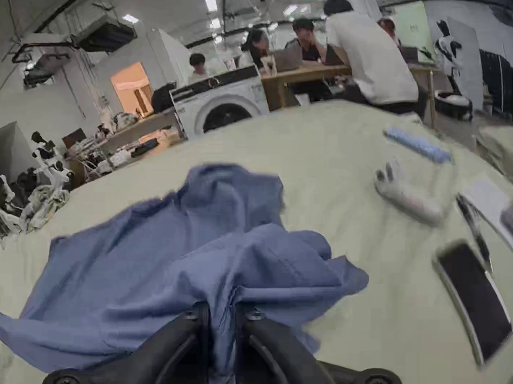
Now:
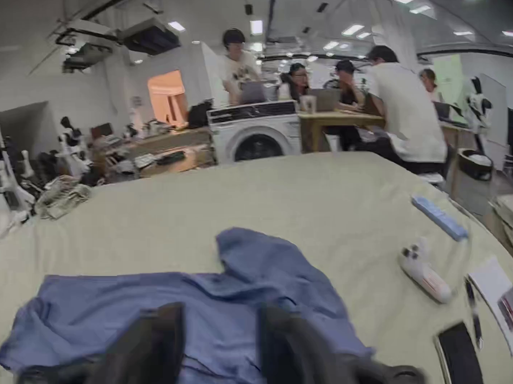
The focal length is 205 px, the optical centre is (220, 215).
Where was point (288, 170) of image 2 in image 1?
[256, 128]
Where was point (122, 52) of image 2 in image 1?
[80, 55]
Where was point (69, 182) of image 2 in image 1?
[46, 191]
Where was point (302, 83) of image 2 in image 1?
[262, 47]
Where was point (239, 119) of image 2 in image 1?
[202, 92]
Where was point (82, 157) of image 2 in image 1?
[60, 168]
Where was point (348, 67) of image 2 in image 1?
[307, 24]
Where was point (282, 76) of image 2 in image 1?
[243, 45]
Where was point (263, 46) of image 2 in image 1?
[221, 22]
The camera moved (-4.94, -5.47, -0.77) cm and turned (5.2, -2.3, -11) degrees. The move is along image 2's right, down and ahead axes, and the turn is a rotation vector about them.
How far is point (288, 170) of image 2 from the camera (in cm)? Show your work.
Match in image 1: (256, 128)
Lens distortion: too large to triangulate
Depth by eye ~ 77.1 cm
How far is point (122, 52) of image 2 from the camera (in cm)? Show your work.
Match in image 1: (80, 55)
Lens distortion: too large to triangulate
Depth by eye ~ 446.2 cm
